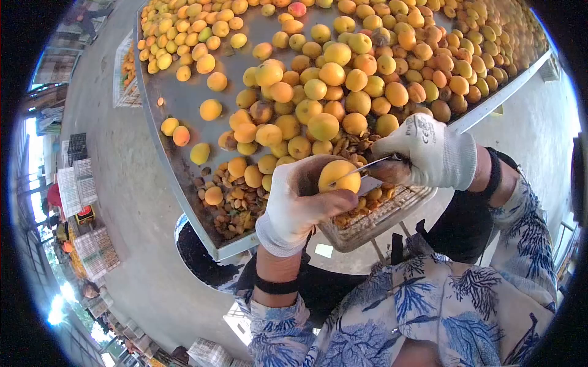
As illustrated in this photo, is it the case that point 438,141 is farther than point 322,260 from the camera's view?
No

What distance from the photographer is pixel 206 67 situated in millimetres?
312

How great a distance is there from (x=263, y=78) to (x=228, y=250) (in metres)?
0.333

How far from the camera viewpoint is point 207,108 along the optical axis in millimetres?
324

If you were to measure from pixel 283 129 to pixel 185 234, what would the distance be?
52.1cm

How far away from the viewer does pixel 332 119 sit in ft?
0.873

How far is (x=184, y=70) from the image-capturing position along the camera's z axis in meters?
0.320

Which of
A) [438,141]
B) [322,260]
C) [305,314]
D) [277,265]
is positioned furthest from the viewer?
[322,260]

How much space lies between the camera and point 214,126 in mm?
367

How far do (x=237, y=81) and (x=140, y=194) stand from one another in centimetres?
120.8

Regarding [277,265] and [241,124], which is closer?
[277,265]

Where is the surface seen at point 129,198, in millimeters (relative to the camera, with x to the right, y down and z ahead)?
(-1321, 140, 993)

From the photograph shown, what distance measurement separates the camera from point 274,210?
19.8 centimetres

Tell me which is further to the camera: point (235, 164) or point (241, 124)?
point (235, 164)

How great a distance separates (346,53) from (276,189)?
239 millimetres

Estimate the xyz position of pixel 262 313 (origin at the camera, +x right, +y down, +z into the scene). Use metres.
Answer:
(-0.058, 0.204, 0.231)

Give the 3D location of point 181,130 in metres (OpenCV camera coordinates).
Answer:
(-0.267, -0.112, 0.352)

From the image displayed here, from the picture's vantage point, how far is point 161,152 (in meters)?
0.339

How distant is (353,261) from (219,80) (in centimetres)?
89.3

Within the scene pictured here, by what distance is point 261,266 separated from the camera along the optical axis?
0.222 meters

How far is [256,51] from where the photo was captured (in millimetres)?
294

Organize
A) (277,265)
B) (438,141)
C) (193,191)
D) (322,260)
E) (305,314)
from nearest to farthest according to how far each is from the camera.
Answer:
(438,141) < (277,265) < (305,314) < (193,191) < (322,260)

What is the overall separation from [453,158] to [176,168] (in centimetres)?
49.3
